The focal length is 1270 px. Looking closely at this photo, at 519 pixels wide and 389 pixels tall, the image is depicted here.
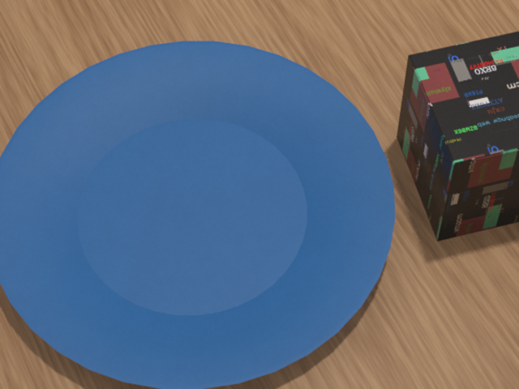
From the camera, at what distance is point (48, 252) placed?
65.9cm

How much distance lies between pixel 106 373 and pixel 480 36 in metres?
0.300

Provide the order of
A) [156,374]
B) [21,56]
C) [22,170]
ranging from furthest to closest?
[21,56] → [22,170] → [156,374]

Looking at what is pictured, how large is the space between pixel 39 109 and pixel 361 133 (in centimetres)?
17.8

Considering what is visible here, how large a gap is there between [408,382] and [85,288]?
0.170 m

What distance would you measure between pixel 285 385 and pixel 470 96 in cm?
17.0

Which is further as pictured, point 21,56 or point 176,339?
point 21,56

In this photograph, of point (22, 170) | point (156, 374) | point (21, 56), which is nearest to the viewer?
point (156, 374)

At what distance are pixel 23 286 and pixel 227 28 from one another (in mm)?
206

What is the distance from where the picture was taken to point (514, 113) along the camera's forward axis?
624 mm

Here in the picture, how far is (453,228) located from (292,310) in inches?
3.83

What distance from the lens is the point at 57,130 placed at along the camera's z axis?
2.287 feet

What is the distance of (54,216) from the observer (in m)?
0.673

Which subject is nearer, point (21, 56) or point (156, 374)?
point (156, 374)

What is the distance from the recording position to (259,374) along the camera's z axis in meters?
0.615

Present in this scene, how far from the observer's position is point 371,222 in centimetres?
66.2

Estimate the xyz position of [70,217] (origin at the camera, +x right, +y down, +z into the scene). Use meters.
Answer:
(-0.101, 0.012, 0.676)

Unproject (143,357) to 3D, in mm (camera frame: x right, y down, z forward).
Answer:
(-57, 80, 624)

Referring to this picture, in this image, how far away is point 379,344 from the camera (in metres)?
0.641

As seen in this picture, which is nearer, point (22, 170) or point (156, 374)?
point (156, 374)

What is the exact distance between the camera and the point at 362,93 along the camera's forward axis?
2.376ft

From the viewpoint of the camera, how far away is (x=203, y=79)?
716 millimetres

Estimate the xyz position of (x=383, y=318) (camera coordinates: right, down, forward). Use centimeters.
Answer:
(6.3, 6.3, 64.9)
